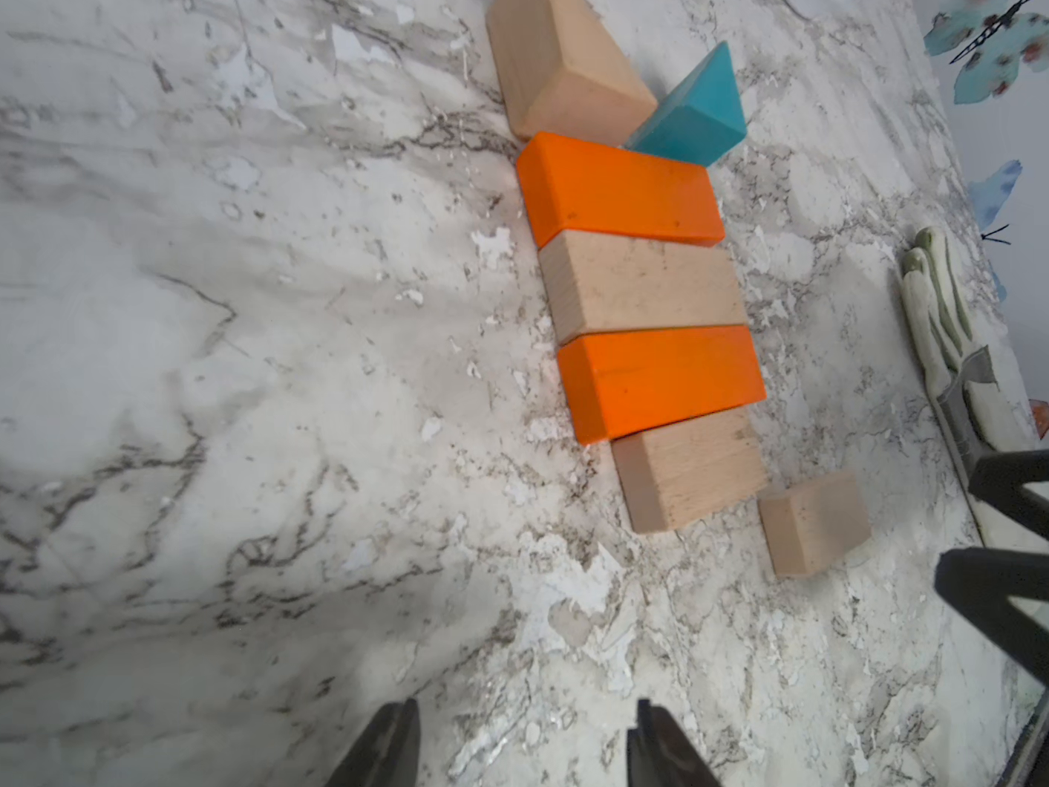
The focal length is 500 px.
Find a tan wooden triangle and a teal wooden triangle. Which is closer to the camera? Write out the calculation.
Tan wooden triangle: at (563, 64), depth ≈ 14.0 cm
Teal wooden triangle: at (693, 111), depth ≈ 17.6 cm
Compare the depths: 14.0 < 17.6
Closer: tan wooden triangle
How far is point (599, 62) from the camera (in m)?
0.148
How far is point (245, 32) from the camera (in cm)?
11.9
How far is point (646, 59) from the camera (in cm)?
21.8
